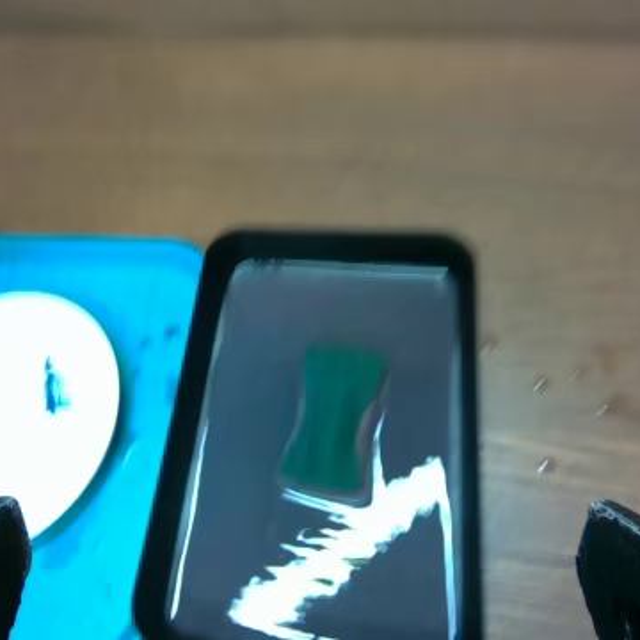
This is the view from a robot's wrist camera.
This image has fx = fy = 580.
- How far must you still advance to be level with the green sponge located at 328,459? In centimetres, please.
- 22.0 centimetres
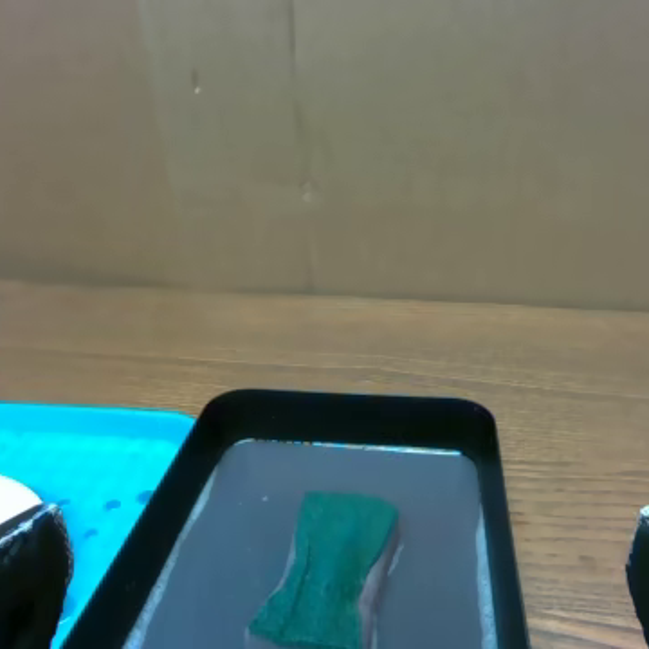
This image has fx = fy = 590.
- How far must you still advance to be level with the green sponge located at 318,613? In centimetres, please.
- 11.3 centimetres
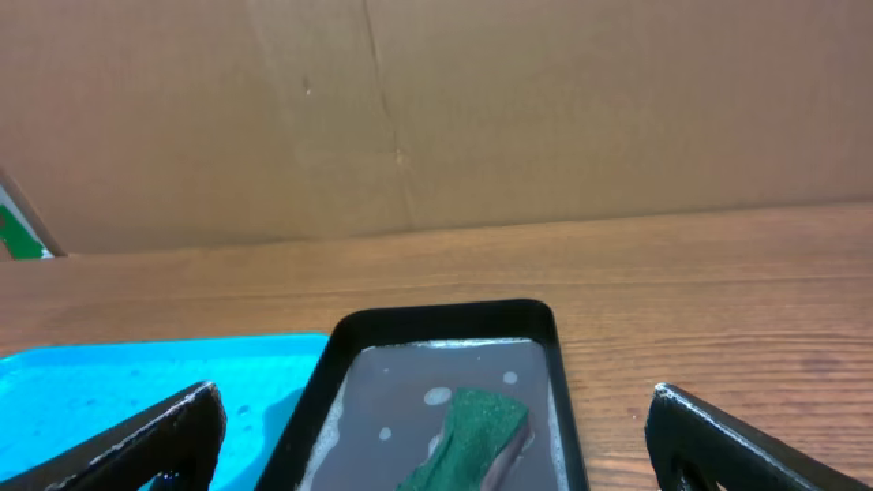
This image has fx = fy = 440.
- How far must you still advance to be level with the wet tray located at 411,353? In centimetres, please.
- 24.9 centimetres
